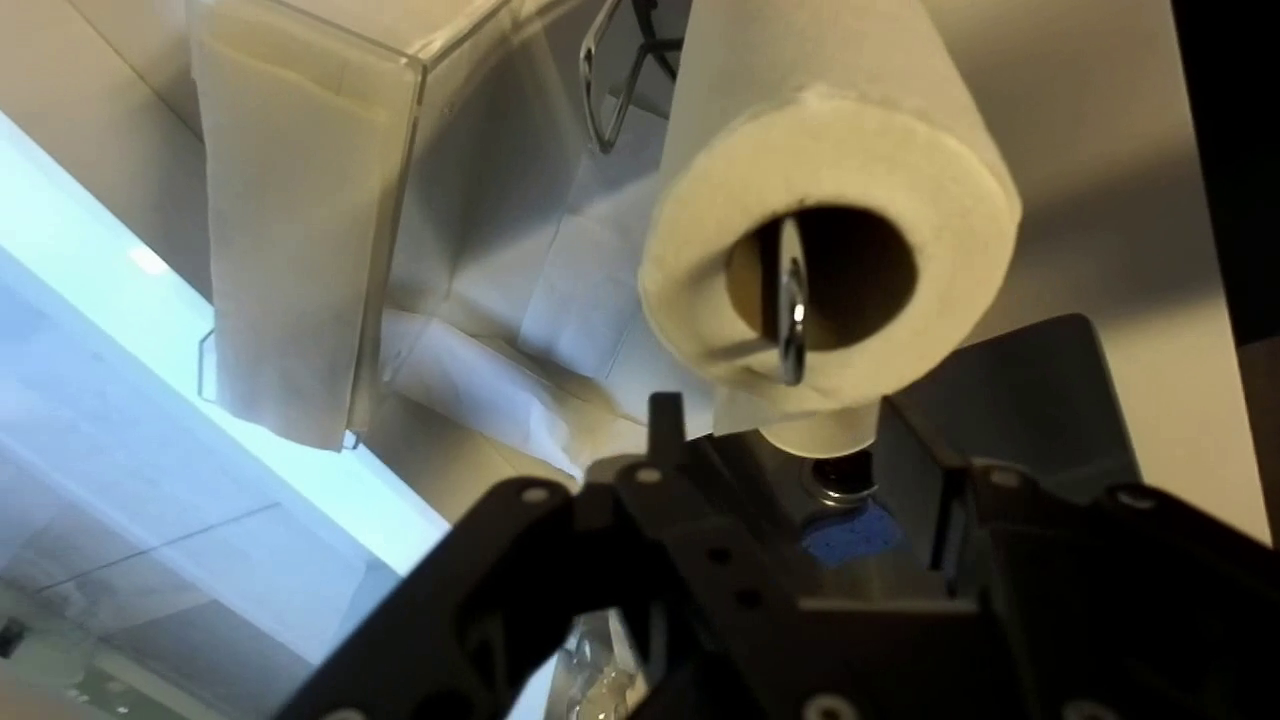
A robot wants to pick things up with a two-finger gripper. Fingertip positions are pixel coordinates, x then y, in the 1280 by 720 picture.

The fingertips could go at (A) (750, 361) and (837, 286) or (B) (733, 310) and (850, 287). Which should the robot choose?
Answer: B

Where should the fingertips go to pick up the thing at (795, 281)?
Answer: [[729, 291], [853, 286]]

